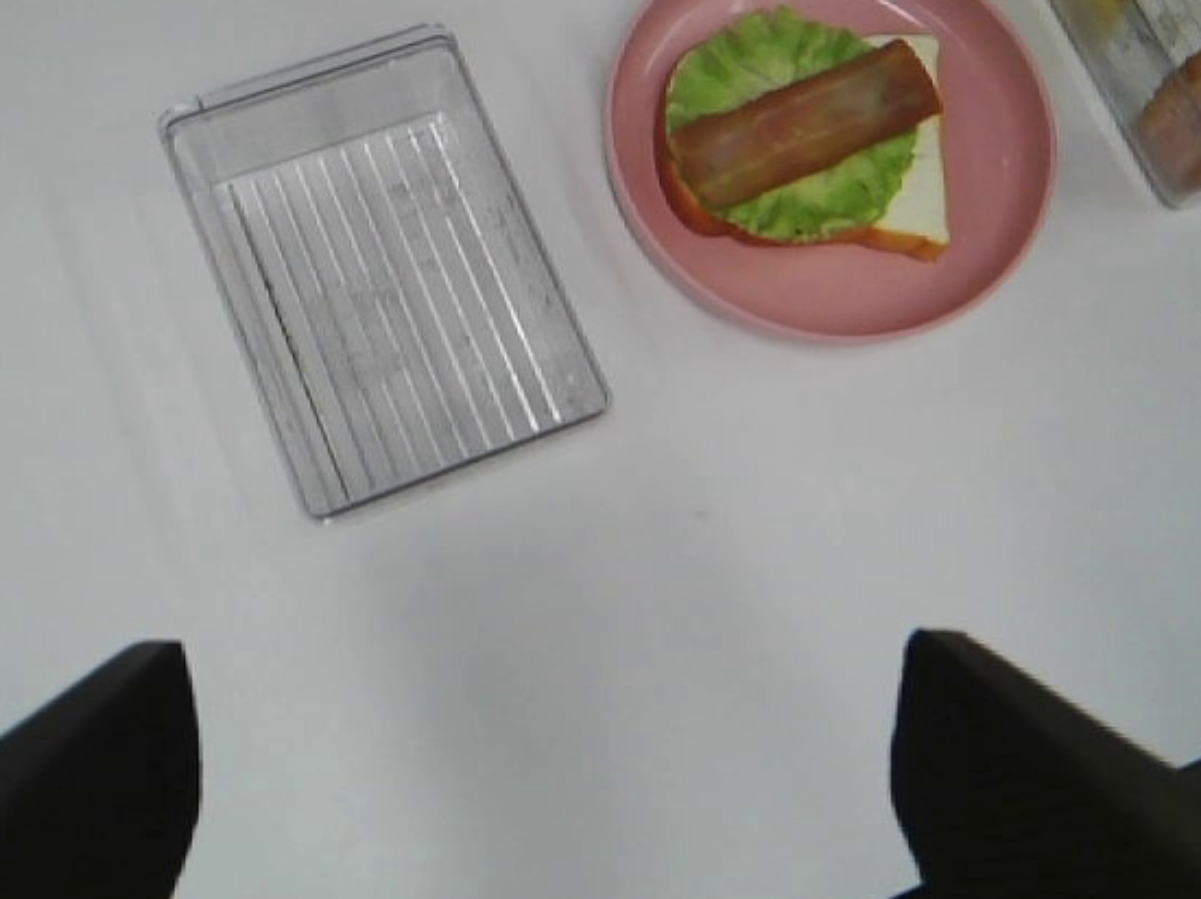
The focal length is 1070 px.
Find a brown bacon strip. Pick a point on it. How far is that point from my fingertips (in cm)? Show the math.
Where the fingertips would meet: at (543, 711), depth ≈ 12.1 cm
Brown bacon strip: at (739, 153), depth ≈ 49.1 cm
Ahead = object depth - fingertip depth = 49.1 - 12.1 = 37.0 cm
Right of the fingertips ≈ 8.9 cm
Down from the fingertips ≈ -15.7 cm
Straight-line distance = √(ahead² + right² + down²) = √(37.0² + 8.9² + (-15.7)²) = 41.2 cm
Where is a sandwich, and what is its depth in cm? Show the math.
Pixel: (798, 127)
Opposite edges: (657, 114), (939, 142)
Apparent size = √((939 - 657)² + (142 - 114)²) = 283 px
Real size ≈ 13.3 cm
Depth = focal length · real size / apparent size = 1070 · 13.3 / 283 = 50.3 cm
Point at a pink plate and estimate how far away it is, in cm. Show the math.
Pixel: (833, 291)
Opposite edges: (608, 144), (1053, 144)
Apparent size = 1053 - 608 = 445 px
Real size ≈ 20.5 cm
Depth = focal length · real size / apparent size = 1070 · 20.5 / 445 = 49.3 cm
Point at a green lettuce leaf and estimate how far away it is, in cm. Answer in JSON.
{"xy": [763, 51], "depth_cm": 50.9}
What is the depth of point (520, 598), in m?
0.466
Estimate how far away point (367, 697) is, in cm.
45.2
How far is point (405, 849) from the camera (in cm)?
43.7
